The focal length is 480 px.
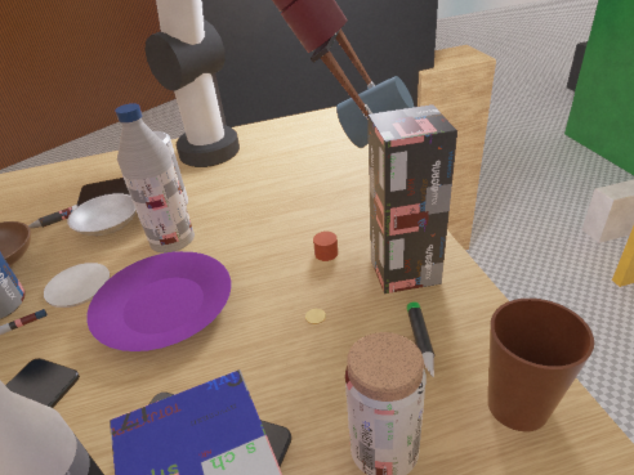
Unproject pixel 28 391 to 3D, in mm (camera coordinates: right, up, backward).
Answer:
(-314, -169, -514)

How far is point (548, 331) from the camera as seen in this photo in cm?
43.6

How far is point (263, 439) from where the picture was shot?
22.5cm

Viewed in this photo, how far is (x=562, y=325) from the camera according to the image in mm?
423

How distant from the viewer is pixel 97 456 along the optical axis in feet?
1.49

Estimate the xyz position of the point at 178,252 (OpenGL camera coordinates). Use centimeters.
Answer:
(-19.5, -2.2, -67.8)

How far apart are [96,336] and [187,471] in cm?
39.8

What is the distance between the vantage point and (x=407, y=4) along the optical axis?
147.4 cm

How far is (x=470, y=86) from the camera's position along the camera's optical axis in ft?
5.45

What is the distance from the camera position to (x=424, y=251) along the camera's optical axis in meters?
0.57

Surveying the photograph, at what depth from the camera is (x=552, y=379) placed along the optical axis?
0.38m

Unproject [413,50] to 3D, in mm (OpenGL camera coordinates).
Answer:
(300, 583, -1557)

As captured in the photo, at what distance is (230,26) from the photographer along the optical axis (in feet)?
4.50
